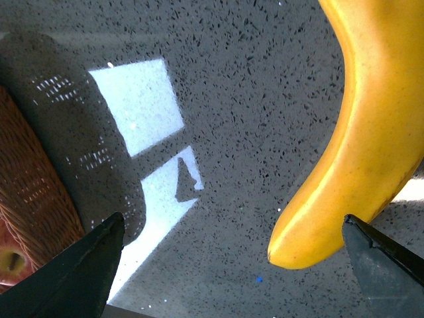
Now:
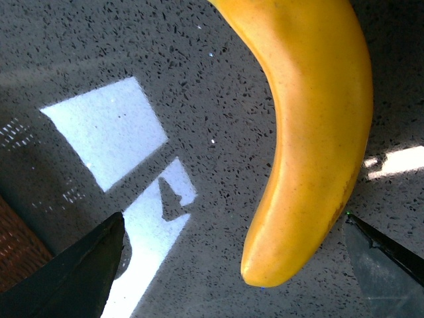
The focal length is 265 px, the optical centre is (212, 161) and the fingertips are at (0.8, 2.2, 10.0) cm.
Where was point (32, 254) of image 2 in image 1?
[58, 203]
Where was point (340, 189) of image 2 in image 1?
[397, 179]
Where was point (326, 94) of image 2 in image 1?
[411, 81]
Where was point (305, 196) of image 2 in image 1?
[359, 181]
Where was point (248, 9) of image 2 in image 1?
out of view
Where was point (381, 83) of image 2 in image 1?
out of view
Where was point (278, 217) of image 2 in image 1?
[325, 198]
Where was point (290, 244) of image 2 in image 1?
[330, 227]
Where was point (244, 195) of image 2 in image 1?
[284, 177]
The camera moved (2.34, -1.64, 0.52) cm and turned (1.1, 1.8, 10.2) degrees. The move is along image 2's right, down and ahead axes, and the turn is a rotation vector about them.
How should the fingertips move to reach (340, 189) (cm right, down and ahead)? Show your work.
In image 1: (397, 179)
Lens distortion: small
With the camera's turn undone = (397, 179) rotated by (-1.1, -1.8, -10.2) degrees = (386, 152)
Disparity in x = 386 - 340 = 46 px
Pixels from centre = 386 - 212 = 174 px
Depth = (focal length × move right - pixels from centre × move ahead) / disparity = (265 × 2.34 - 174 × 0.52) / 46 = (620.1 - 90.48) / 46 = 529.62 / 46 = 11.5 cm
Right of the camera = (x - centre x) × depth / focal length = (340 - 212) × 11.5 / 265 = 5.6 cm
Down from the camera = (y - centre y) × depth / focal length = (189 - 161) × 11.5 / 265 = 1.2 cm
From the fingertips = (right, down, depth) - fingertips = (5.6, 1.2, 11.5) - (0.8, 2.2, 10.0) = (4.8, -1.0, 1.5) cm
Between the fingers? no
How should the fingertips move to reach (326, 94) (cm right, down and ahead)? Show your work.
In image 1: (411, 81)
Lens distortion: small
With the camera's turn undone = (411, 81) rotated by (-1.1, -1.8, -10.2) degrees = (381, 56)
Disparity in x = 381 - 326 = 55 px
Pixels from centre = 381 - 212 = 169 px
Depth = (focal length × move right - pixels from centre × move ahead) / disparity = (265 × 2.34 - 169 × 0.52) / 55 = (620.1 - 87.88) / 55 = 532.22 / 55 = 9.7 cm
Right of the camera = (x - centre x) × depth / focal length = (326 - 212) × 9.7 / 265 = 4.2 cm
Down from the camera = (y - centre y) × depth / focal length = (94 - 161) × 9.7 / 265 = -2.5 cm
From the fingertips = (right, down, depth) - fingertips = (4.2, -2.5, 9.7) - (0.8, 2.2, 10.0) = (3.4, -4.7, -0.3) cm
Between the fingers? no
